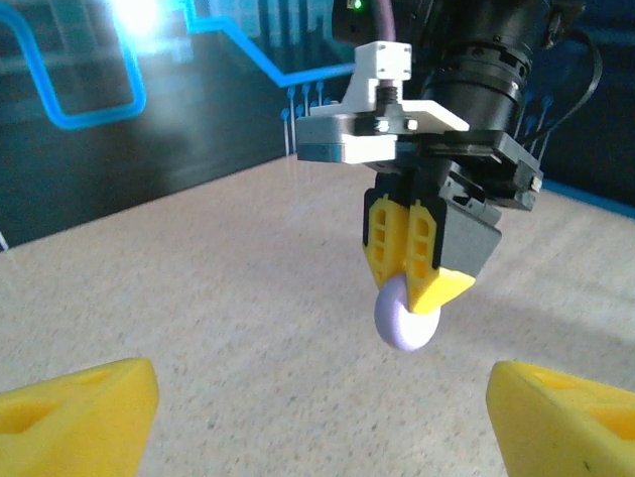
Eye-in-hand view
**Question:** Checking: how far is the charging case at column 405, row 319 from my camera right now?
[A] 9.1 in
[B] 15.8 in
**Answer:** A

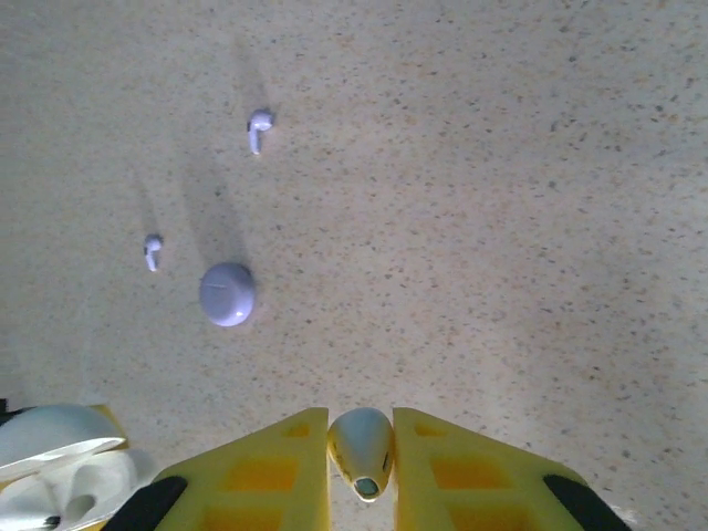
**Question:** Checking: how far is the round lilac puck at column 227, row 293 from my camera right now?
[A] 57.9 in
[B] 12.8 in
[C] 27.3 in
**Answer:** B

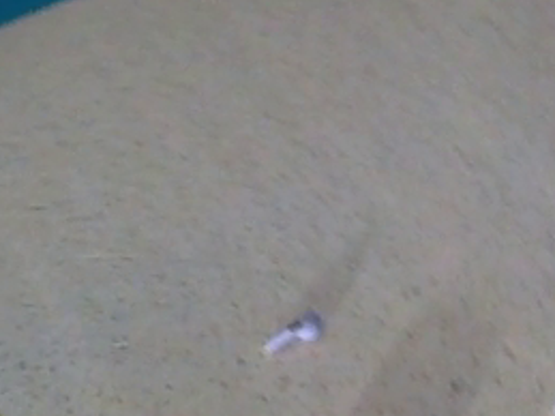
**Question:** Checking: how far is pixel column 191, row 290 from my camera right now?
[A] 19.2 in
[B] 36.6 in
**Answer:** A

